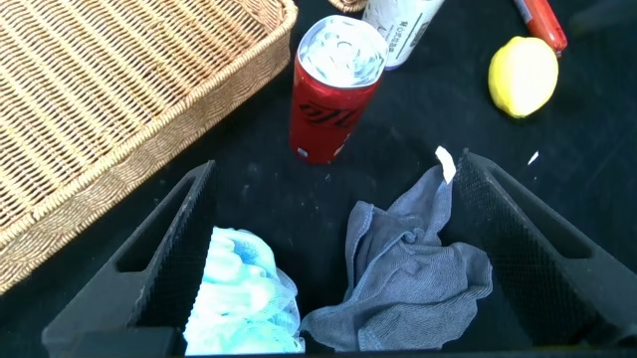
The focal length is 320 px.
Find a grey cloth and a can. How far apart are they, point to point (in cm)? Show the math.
Grey cloth: at (419, 281), depth ≈ 26.0 cm
Can: at (341, 54), depth ≈ 19.3 cm
Gap across the image ≈ 17.4 cm
Depth gap = 26.0 − 19.3 = 6.7 cm
Total distance = √(gap across the image² + depth gap²) = √(17.4² + 6.7²) = 18.6 cm
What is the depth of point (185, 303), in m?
0.09
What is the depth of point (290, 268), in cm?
29.5
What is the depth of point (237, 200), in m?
0.30
